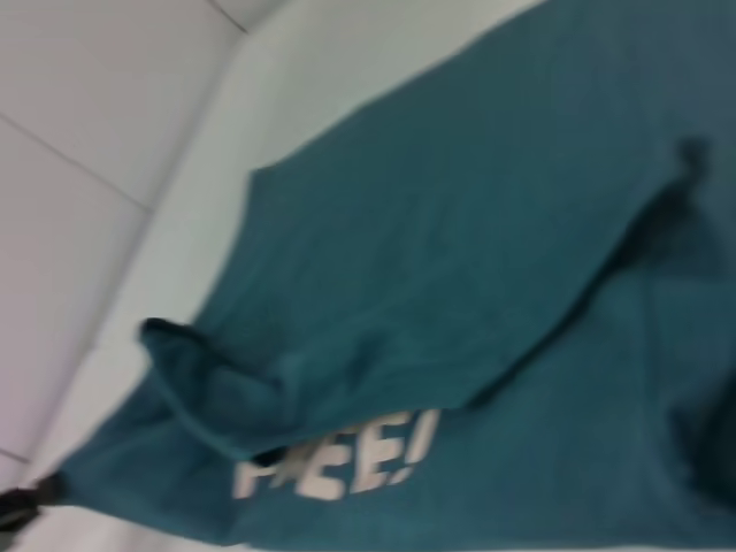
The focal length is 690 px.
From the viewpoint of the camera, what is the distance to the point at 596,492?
0.299 m

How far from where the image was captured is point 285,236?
0.677 m

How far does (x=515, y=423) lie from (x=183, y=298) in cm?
52.4

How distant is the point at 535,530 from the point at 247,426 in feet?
0.773

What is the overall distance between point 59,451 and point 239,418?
0.429 meters

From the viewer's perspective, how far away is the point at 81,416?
2.702 feet

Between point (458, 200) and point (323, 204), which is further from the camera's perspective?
point (323, 204)

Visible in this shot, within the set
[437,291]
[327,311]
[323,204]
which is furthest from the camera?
[323,204]

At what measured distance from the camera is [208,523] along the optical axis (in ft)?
1.609

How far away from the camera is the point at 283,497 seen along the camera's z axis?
0.464 m

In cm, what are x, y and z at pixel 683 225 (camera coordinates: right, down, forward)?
(14.7, -2.5, 33.5)

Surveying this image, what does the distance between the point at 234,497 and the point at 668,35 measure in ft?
1.387

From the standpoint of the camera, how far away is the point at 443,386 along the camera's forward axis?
41.0 centimetres

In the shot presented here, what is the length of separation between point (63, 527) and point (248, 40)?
2.724ft

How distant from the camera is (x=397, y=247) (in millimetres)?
524

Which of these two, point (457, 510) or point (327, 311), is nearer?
point (457, 510)

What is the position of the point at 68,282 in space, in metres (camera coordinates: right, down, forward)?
(-0.414, 0.005, 0.948)

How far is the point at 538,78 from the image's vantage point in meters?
0.509

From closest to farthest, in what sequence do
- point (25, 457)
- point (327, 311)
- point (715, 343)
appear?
1. point (715, 343)
2. point (327, 311)
3. point (25, 457)

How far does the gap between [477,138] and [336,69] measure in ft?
1.174

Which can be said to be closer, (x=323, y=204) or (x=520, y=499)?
(x=520, y=499)

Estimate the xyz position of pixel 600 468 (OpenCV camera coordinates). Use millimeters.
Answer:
(97, 82, 302)

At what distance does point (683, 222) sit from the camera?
1.100 ft
